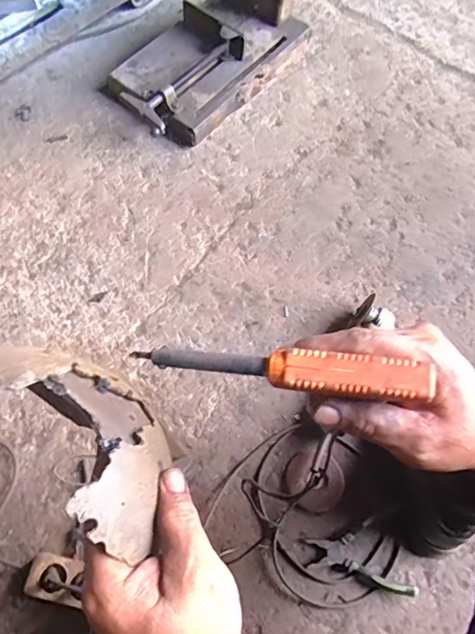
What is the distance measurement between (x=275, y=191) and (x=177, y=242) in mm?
242

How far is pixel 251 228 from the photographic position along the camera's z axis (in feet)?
3.287

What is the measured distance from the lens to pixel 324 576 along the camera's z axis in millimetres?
747

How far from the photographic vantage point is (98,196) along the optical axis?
1.017m

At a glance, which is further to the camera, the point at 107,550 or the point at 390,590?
the point at 390,590

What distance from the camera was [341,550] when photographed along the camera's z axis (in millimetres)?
761

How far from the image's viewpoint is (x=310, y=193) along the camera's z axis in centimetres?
104.2

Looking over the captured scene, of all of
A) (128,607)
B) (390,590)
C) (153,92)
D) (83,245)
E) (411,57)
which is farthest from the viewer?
(411,57)

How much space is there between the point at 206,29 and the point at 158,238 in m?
0.534

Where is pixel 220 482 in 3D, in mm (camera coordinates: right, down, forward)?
(-27, 272, 804)

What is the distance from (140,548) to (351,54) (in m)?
1.257

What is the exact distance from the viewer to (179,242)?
98.1 centimetres

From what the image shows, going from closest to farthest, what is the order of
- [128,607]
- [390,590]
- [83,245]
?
[128,607] → [390,590] → [83,245]

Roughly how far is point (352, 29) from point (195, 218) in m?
0.701

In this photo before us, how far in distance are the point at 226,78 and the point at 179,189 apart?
0.302 meters

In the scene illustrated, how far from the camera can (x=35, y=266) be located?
0.948 meters

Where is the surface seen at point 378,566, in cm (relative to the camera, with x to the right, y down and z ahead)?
(22.0, 38.9, 76.1)

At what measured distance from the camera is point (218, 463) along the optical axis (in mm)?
817

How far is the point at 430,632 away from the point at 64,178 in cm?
105.0

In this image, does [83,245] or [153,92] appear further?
[153,92]

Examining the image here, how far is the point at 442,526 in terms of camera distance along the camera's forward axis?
69.9 cm

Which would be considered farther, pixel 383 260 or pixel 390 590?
pixel 383 260

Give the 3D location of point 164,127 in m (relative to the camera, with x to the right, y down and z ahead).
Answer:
(-0.151, -0.391, 1.006)
